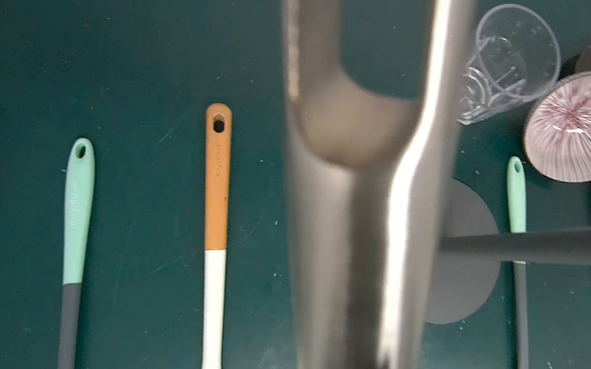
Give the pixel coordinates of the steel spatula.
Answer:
(359,221)

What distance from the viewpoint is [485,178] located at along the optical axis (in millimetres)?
346

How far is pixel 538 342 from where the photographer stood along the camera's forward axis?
1.045 feet

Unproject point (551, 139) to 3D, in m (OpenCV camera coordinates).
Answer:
(0.278, -0.046, 0.336)

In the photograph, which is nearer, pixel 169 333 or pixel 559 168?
pixel 169 333

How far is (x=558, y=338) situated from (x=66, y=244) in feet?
1.547

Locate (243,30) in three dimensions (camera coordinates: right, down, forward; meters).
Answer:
(-0.047, -0.142, 0.359)

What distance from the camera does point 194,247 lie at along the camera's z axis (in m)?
0.321

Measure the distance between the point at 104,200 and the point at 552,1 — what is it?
0.537 meters

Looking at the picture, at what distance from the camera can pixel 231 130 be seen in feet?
1.117

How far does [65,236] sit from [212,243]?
114 mm

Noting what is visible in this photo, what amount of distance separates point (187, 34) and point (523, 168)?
37.2 centimetres

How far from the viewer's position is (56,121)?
33.4 centimetres

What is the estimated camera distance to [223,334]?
310mm

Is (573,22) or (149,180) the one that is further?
(573,22)

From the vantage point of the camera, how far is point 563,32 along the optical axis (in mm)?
386

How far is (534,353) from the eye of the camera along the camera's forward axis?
316 mm
